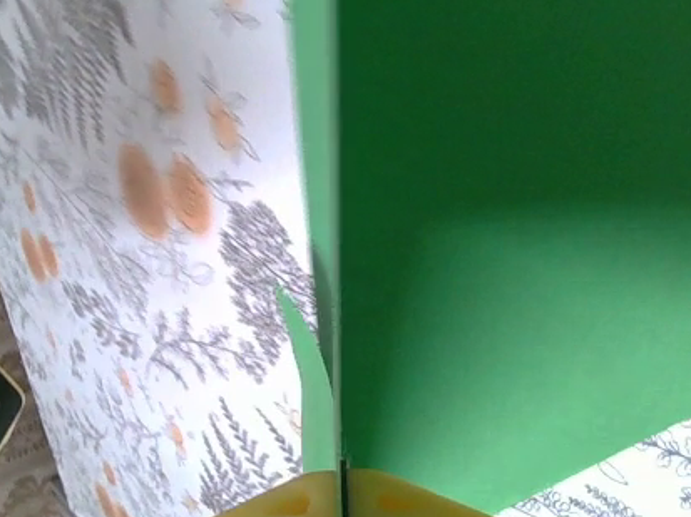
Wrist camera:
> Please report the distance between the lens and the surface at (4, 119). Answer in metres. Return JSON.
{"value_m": 0.397}
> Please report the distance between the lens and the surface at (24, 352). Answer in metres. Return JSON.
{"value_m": 0.564}
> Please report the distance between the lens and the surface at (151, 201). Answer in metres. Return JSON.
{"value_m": 0.268}
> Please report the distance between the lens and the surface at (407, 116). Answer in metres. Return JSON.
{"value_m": 0.103}
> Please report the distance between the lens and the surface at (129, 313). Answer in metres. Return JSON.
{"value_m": 0.330}
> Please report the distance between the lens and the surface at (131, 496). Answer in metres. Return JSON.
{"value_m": 0.436}
